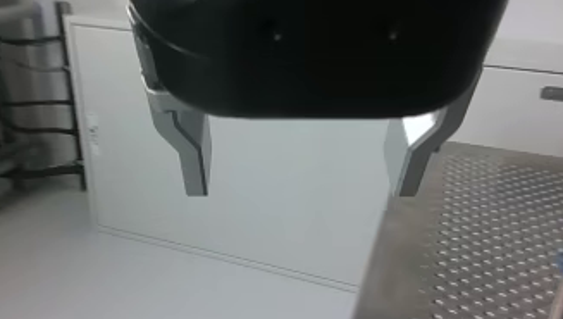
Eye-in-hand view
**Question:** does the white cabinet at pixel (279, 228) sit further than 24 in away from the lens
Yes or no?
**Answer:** Yes

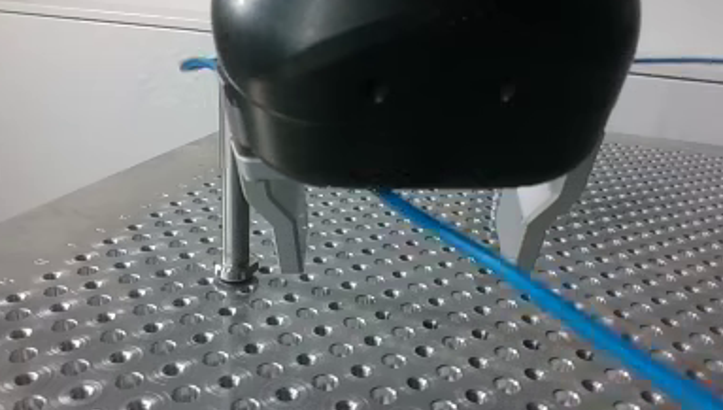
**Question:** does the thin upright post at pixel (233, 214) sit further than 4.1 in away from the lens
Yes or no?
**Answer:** Yes

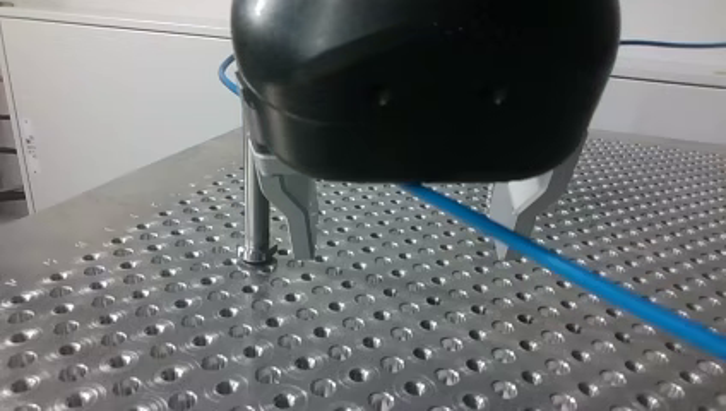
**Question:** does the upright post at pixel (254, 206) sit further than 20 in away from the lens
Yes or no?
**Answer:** No

